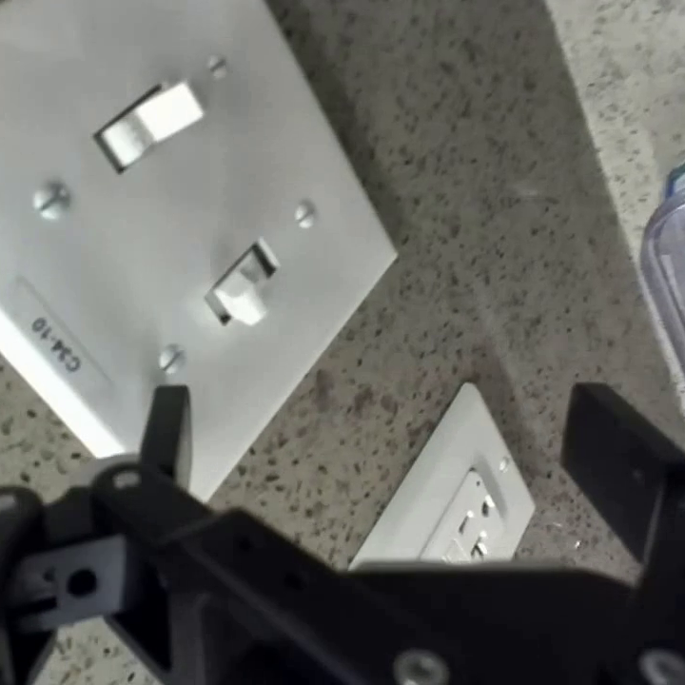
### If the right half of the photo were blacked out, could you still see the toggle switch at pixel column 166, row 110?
Yes.

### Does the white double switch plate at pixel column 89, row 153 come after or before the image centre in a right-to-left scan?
After.

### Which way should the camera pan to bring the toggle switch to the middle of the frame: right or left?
Left.

